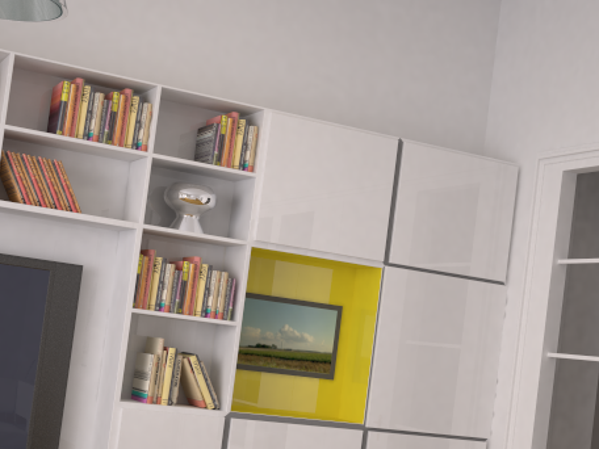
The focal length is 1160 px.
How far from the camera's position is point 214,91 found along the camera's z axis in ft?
19.4

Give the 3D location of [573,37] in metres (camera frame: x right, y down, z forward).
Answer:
(1.40, -0.96, 5.99)

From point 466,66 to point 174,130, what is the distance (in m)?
1.81

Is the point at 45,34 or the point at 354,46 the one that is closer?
the point at 45,34

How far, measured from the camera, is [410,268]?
593cm

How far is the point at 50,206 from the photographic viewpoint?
523cm

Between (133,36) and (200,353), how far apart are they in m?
1.59

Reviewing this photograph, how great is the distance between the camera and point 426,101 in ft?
21.1

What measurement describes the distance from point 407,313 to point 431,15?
172 centimetres

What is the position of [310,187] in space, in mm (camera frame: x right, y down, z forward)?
(55, -180, 5688)

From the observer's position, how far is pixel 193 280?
5.52 meters

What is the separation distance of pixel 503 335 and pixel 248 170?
5.39 ft

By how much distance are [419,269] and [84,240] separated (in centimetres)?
169

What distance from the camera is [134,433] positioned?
5.26 m

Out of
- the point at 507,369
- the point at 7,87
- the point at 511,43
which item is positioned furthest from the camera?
the point at 511,43

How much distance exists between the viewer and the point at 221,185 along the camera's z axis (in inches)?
229

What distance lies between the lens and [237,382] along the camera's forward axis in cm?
580

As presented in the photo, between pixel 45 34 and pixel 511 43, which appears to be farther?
pixel 511 43

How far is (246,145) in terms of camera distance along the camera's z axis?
5642 millimetres

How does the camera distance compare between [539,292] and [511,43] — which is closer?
[539,292]

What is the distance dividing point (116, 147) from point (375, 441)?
193 centimetres

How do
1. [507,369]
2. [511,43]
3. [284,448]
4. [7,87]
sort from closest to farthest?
[7,87], [284,448], [507,369], [511,43]

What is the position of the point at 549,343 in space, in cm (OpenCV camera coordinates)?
(126, 60, 579)
